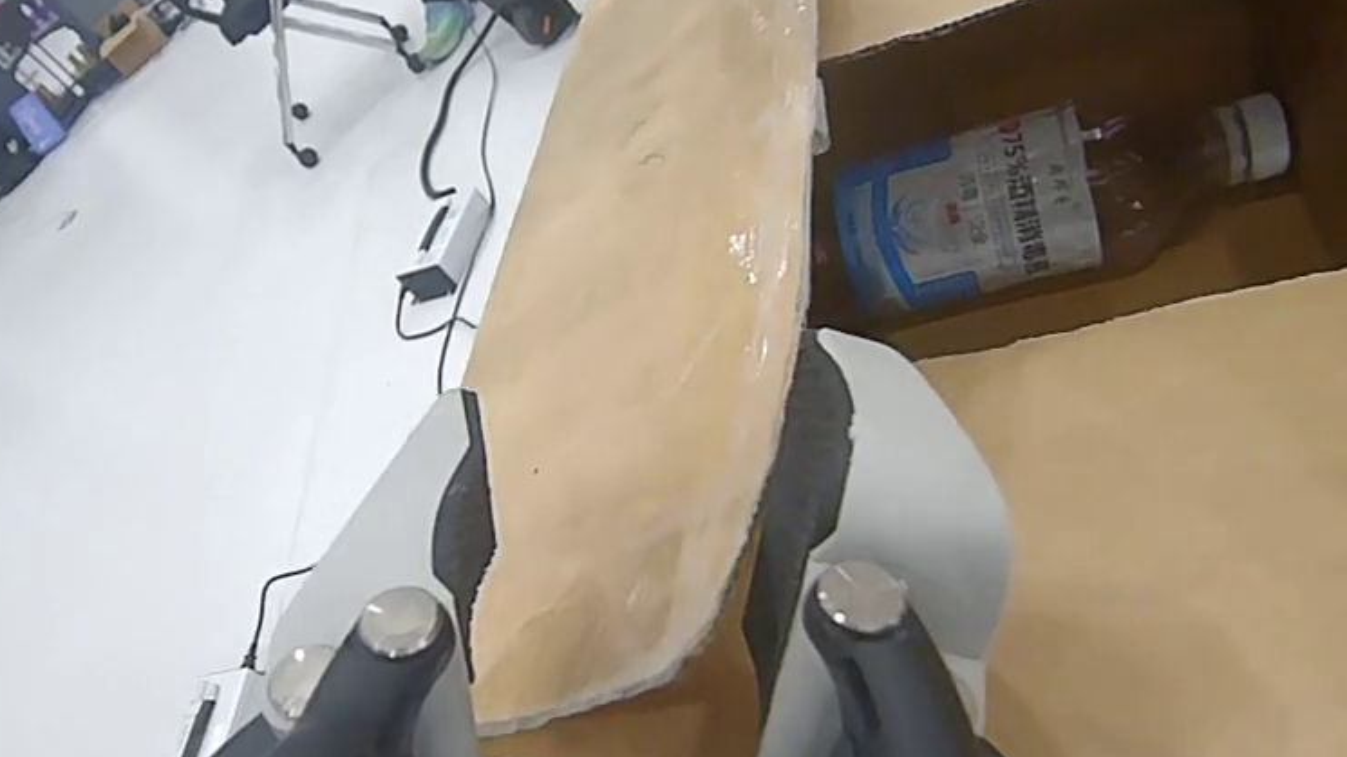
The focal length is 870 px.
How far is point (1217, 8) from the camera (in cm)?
27.6
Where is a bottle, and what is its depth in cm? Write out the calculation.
Pixel: (1040, 196)
Endpoints: (837, 233), (1290, 157)
Size in pixels = √((1290 - 837)² + (233 - 157)²) = 459 px
True size ≈ 15.9 cm
Depth = focal length · true size / size in pixels = 870 · 15.9 / 459 = 30.1 cm
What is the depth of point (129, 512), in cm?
195.7
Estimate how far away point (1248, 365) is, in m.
0.15
